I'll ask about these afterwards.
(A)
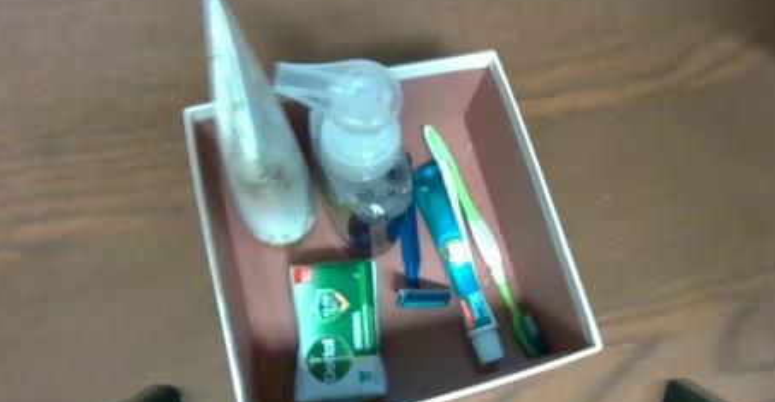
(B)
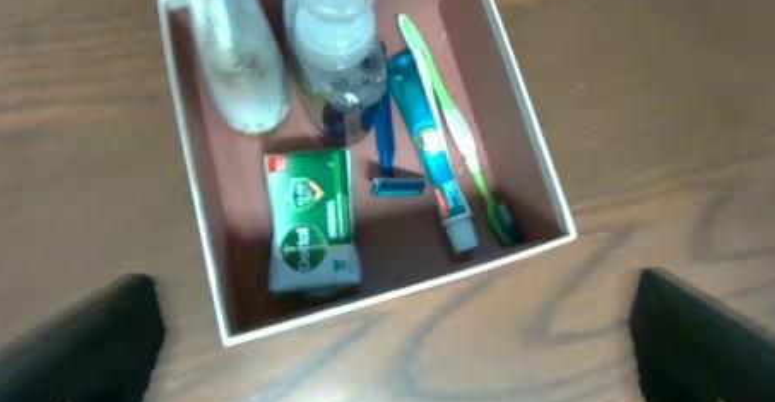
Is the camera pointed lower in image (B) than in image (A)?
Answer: yes
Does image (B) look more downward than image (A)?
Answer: yes
